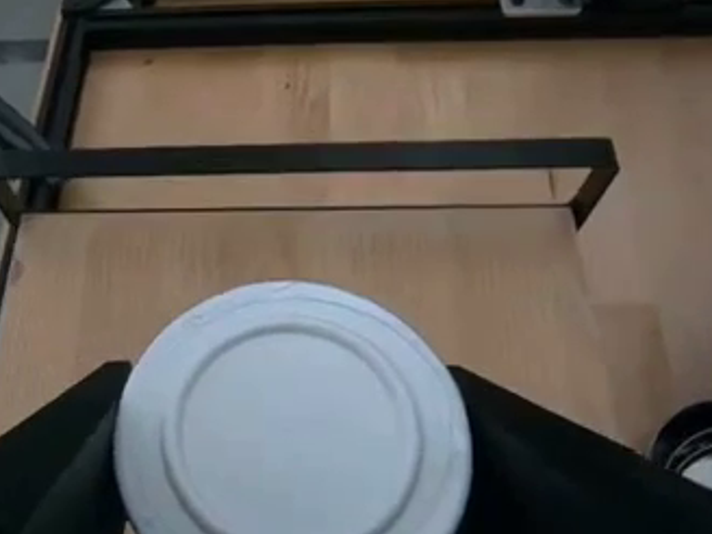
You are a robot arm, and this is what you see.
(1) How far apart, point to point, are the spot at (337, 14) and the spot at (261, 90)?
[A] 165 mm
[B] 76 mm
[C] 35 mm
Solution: [B] 76 mm
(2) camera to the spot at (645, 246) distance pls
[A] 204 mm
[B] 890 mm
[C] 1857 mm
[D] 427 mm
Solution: [D] 427 mm
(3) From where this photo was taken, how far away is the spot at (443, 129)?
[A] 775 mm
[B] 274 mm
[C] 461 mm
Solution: [C] 461 mm
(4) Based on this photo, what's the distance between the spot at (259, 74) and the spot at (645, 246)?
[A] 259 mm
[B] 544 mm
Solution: [A] 259 mm
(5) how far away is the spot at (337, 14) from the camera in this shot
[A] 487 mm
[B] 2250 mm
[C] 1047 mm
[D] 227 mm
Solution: [A] 487 mm
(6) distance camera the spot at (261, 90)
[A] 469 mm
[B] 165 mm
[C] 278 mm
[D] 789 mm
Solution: [A] 469 mm
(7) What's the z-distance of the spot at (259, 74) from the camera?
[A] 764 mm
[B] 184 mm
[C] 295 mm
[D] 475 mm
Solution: [D] 475 mm
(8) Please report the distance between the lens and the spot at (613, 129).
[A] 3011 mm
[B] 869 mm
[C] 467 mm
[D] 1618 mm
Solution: [C] 467 mm
